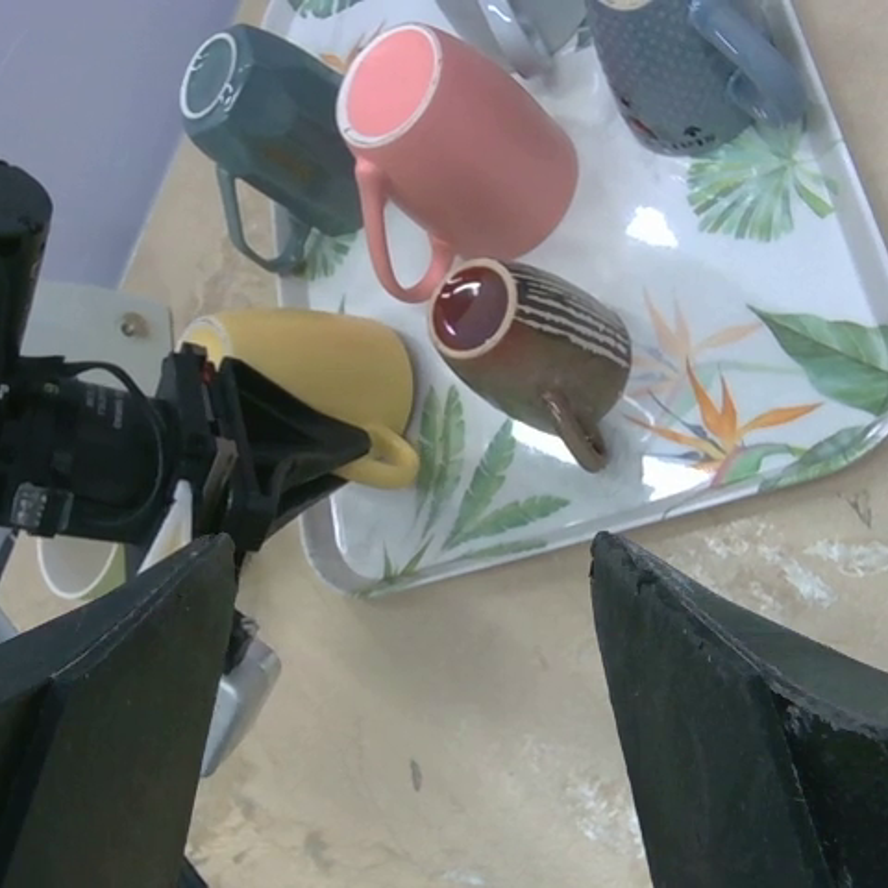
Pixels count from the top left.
Which of the dark grey mug at [272, 111] or the pink mug at [456, 137] would a right-to-left scan of the image pass over second?
the dark grey mug

Answer false or true: the pink mug at [456, 137] is to the right of the yellow mug at [320, 367].
true

If a horizontal line swept down the image from its top edge, which would it touch first, the yellow mug at [320, 367] or the dark grey mug at [272, 111]?
the dark grey mug

